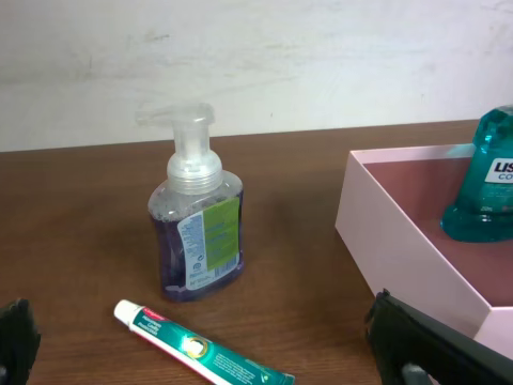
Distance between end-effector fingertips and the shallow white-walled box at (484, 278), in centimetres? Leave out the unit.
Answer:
33.5
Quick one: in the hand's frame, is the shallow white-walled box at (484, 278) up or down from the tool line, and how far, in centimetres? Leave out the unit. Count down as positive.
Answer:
13.4
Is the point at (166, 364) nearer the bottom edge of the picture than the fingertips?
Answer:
yes
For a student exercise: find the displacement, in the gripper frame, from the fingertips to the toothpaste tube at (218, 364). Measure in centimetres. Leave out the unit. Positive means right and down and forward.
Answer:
(0.9, 14.0, 9.3)
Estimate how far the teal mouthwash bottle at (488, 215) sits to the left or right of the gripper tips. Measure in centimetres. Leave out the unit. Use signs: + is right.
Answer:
27.1
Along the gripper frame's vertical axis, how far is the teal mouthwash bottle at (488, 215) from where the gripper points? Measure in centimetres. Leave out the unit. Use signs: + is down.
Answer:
9.2
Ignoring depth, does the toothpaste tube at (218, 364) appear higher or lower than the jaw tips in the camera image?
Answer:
lower
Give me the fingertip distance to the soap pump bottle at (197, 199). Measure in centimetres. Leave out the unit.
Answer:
16.3
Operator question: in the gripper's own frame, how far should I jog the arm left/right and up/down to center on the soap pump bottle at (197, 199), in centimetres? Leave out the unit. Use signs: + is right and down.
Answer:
(-0.6, 4.5)
